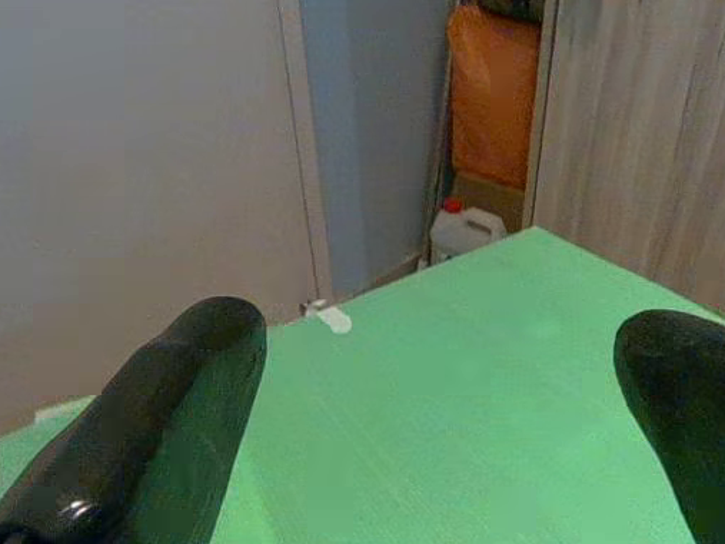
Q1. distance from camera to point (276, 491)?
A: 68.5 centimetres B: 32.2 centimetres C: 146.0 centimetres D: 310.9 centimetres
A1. B

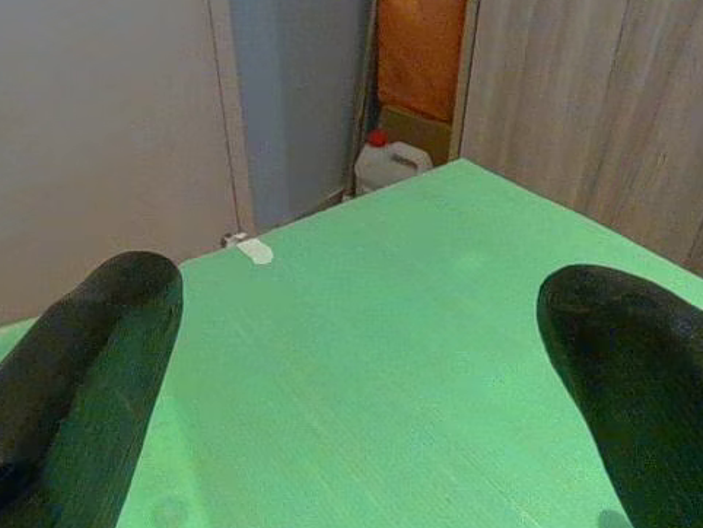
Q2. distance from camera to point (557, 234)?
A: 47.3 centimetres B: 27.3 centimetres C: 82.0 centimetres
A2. A

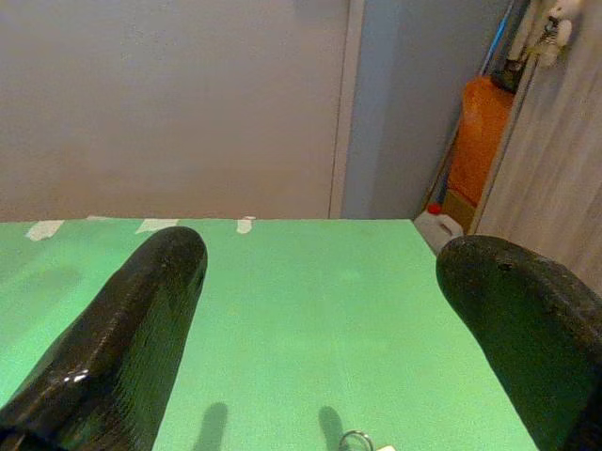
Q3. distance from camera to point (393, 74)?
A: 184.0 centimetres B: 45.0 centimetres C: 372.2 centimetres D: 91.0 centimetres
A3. D

